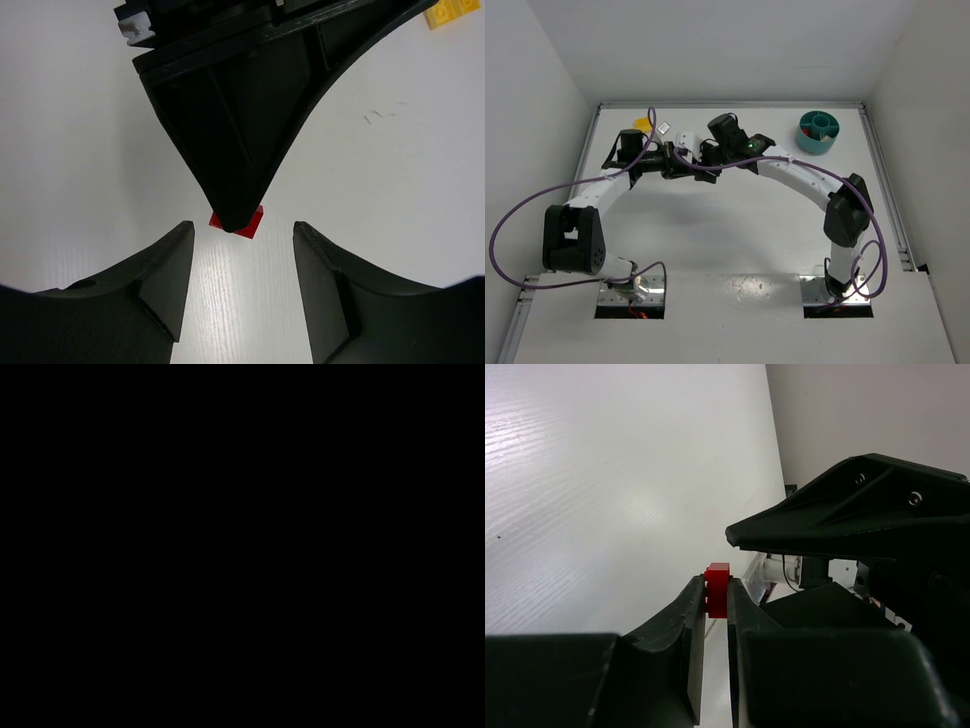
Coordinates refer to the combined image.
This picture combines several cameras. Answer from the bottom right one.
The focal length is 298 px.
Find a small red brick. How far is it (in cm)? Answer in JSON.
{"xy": [717, 580], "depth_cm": 13.8}
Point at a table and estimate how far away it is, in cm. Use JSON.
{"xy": [599, 478], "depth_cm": 29.5}
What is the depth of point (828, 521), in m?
0.126
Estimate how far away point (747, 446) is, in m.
0.593
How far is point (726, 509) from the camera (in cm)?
52.3
